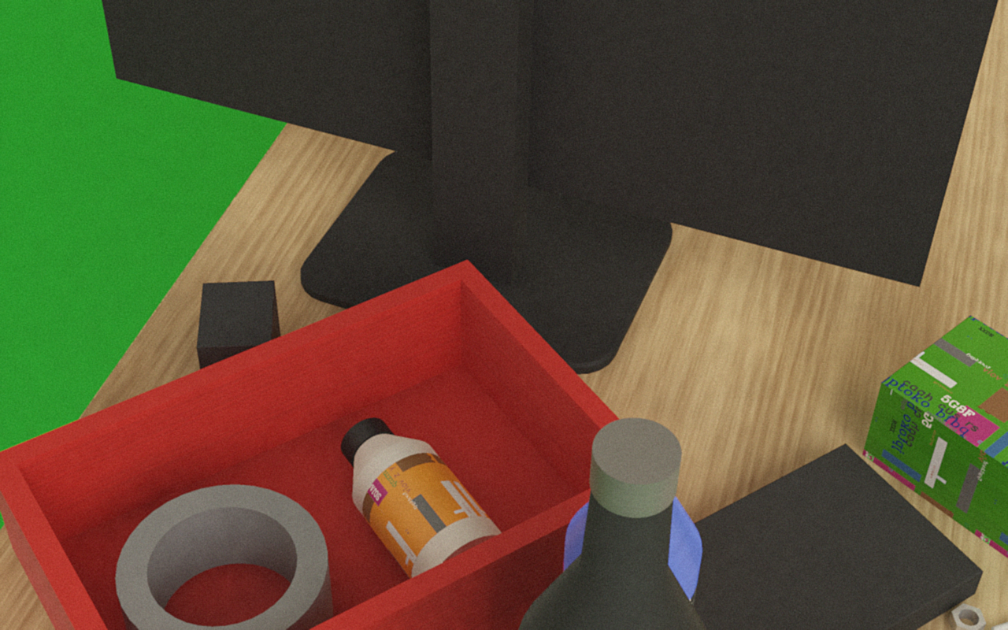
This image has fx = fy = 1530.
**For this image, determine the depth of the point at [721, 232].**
About 0.945 metres.

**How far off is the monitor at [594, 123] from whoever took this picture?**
About 0.927 metres.

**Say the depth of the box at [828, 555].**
About 0.832 metres.

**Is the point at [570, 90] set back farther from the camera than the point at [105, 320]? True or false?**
False.

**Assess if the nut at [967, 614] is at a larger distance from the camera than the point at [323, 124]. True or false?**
False.

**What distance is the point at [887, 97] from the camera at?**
About 0.840 metres.

